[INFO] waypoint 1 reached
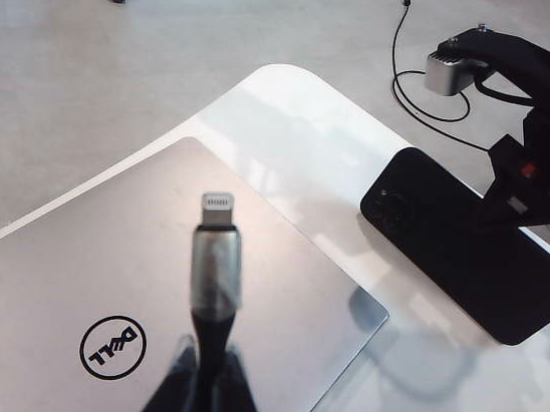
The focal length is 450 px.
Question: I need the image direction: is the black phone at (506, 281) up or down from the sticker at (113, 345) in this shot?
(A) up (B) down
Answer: A

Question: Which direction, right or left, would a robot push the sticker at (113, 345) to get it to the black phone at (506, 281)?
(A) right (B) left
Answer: A

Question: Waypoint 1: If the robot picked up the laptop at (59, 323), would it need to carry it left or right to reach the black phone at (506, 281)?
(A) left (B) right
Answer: B

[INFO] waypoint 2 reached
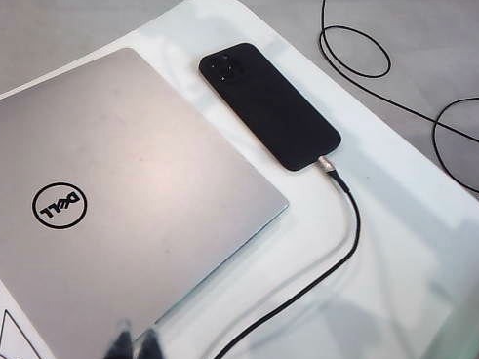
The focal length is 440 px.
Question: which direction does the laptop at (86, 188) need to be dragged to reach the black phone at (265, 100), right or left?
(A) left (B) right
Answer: B

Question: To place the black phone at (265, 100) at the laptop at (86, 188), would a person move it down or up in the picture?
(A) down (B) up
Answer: A

